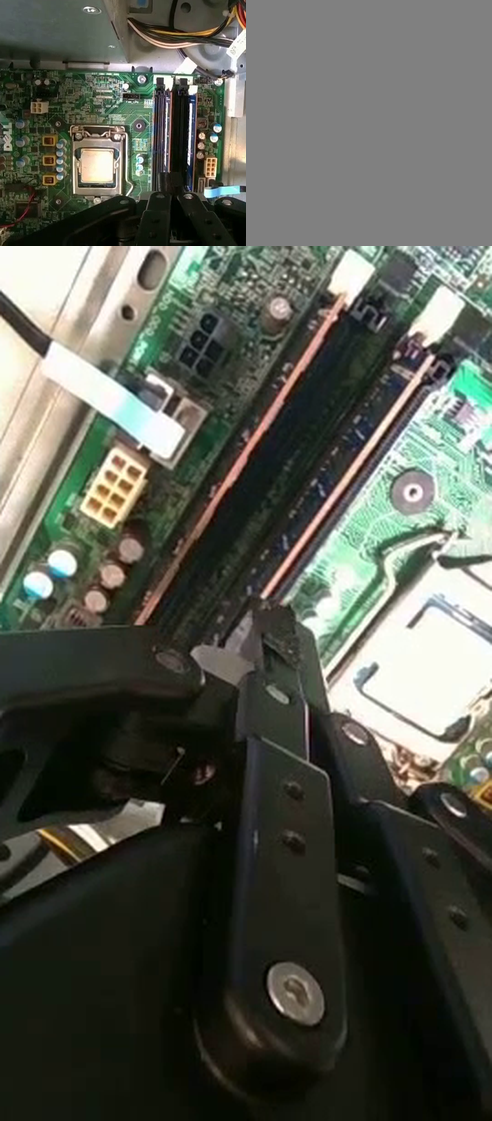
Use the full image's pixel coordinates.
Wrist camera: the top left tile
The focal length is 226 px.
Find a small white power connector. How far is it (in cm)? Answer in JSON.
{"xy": [209, 168], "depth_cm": 20.9}
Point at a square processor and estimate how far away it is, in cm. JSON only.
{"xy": [99, 165], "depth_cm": 20.8}
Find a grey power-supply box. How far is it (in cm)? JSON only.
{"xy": [32, 18], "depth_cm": 8.9}
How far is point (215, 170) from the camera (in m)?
0.208
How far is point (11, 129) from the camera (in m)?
0.207
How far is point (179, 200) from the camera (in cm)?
11.6
